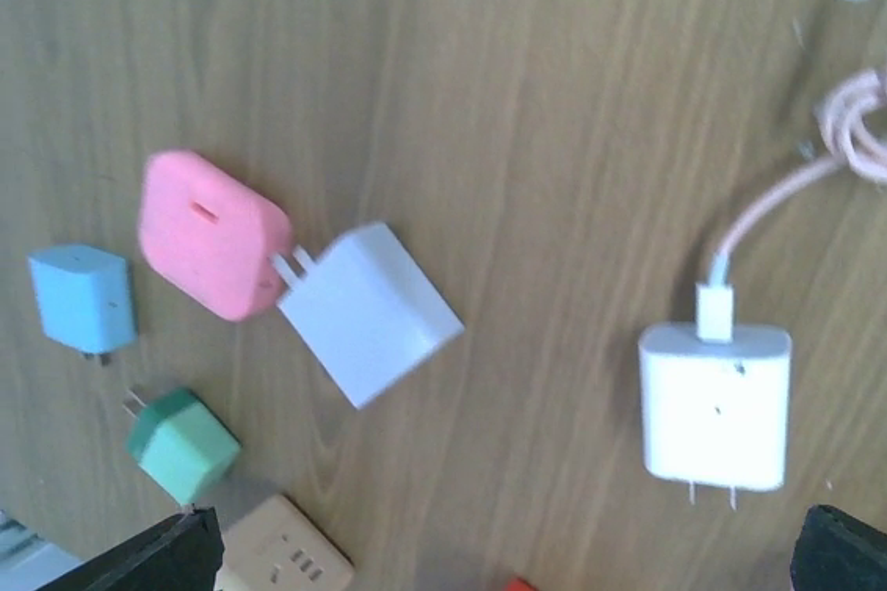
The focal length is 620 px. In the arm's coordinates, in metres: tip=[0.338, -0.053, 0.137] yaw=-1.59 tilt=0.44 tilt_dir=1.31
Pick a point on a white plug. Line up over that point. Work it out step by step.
White plug: at (715, 377)
Where the gripper would land: (652, 325)
Gap right in the picture ≈ 0.021 m
Gap up in the picture ≈ -0.008 m
Picture right, in the arm's axes = (cos(yaw), sin(yaw)) = (cos(-1.59), sin(-1.59)) = (-0.019, -1.000)
Picture up, in the arm's axes = (-sin(yaw), cos(yaw)) = (1.000, -0.019)
Move = gap right · picture right + gap up · picture up = 0.021 · (-0.019, -1.000) + (-0.008) · (1.000, -0.019) = (-0.008, -0.021) m
New position = tip + move = (0.338, -0.053) + (-0.008, -0.021) = (0.330, -0.074) m
Distance to move = √((-0.008)² + (-0.021)²) = 0.022 m
Lined up to begin with (within 0.02 m)? 0.022 ≥ 0.02, so no
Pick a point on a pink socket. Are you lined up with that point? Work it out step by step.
Pink socket: at (210, 234)
Where the gripper would land: (652, 325)
Gap right in the picture ≈ -0.178 m
Gap up in the picture ≈ 0.018 m
Picture right, in the arm's axes = (cos(yaw), sin(yaw)) = (cos(-1.59), sin(-1.59)) = (-0.019, -1.000)
Picture up, in the arm's axes = (-sin(yaw), cos(yaw)) = (1.000, -0.019)
Move = gap right · picture right + gap up · picture up = -0.178 · (-0.019, -1.000) + 0.018 · (1.000, -0.019) = (0.021, 0.178) m
New position = tip + move = (0.338, -0.053) + (0.021, 0.178) = (0.359, 0.125) m
Distance to move = √(0.021² + 0.178²) = 0.179 m
Lined up (within 0.02 m)? 0.179 ≥ 0.02, so no
